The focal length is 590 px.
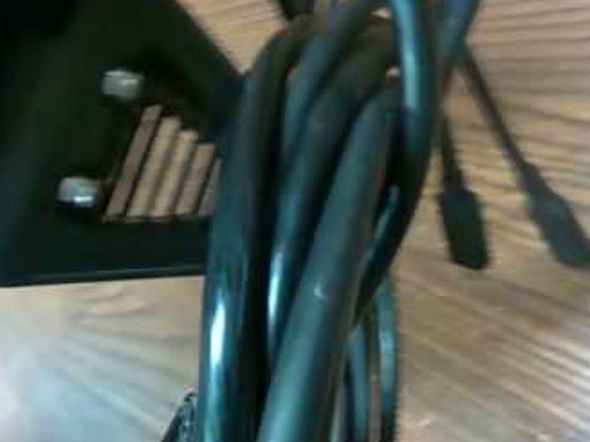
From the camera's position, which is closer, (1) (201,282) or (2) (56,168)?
(2) (56,168)

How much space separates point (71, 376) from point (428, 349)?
0.883 ft

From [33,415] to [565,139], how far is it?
15.08 inches

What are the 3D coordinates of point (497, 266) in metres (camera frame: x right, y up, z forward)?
(0.076, -0.017, 0.224)

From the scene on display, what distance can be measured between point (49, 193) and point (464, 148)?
0.628ft

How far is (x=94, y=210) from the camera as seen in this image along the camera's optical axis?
107 mm

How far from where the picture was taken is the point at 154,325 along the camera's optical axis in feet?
1.153

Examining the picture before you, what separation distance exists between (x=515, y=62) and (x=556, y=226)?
0.076 m

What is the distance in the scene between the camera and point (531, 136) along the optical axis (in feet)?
0.763

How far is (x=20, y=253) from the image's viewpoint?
0.094 m

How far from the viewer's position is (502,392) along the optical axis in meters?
0.207

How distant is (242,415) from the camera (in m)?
0.062

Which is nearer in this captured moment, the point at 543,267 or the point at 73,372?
the point at 543,267

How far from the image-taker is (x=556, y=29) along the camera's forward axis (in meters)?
0.241

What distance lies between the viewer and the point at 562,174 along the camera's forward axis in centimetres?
21.9

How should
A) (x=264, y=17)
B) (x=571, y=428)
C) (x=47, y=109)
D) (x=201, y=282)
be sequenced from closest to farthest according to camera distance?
(x=47, y=109) → (x=571, y=428) → (x=201, y=282) → (x=264, y=17)

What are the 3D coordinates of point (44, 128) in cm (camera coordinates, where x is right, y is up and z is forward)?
(-4.2, 1.5, 9.5)

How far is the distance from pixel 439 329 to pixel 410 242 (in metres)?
0.040

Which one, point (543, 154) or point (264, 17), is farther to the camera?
point (264, 17)

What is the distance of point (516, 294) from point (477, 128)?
0.074 m

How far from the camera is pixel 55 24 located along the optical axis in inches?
3.77

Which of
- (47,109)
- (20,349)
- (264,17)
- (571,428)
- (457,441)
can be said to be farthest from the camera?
(20,349)

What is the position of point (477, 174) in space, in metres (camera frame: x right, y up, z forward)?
(0.074, 0.019, 0.243)
